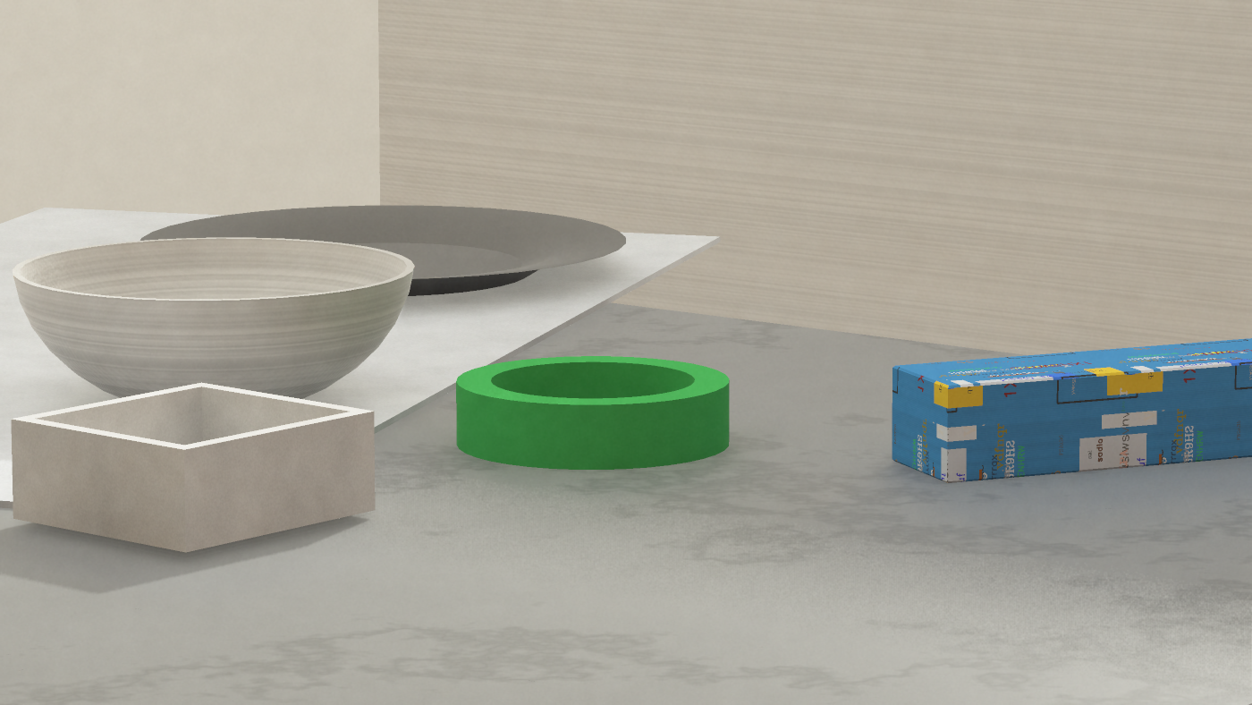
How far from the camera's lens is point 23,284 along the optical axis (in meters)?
1.989

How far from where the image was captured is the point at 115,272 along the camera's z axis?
6.820 ft

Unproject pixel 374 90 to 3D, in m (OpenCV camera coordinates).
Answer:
(-0.300, -0.312, 6.227)

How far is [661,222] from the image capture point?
2592 mm

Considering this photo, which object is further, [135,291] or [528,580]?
[135,291]

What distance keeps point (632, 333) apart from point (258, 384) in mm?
256

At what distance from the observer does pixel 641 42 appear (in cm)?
258.4

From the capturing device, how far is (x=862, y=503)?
1.839 m

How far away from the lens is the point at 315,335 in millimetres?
1966

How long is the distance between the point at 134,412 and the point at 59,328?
0.153 metres

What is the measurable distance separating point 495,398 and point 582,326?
299 mm

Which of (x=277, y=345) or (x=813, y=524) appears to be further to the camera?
(x=277, y=345)

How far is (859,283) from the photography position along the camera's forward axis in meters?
2.522

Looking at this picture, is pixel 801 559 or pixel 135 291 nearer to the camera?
pixel 801 559

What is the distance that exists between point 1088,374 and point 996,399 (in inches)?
1.50

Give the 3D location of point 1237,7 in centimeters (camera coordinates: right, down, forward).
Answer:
(27.8, -15.7, 237.2)

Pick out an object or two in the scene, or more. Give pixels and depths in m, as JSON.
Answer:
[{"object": "bowl", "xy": [215, 330], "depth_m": 1.949}, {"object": "tray", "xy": [198, 483], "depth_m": 1.748}]

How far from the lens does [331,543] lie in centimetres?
177.3
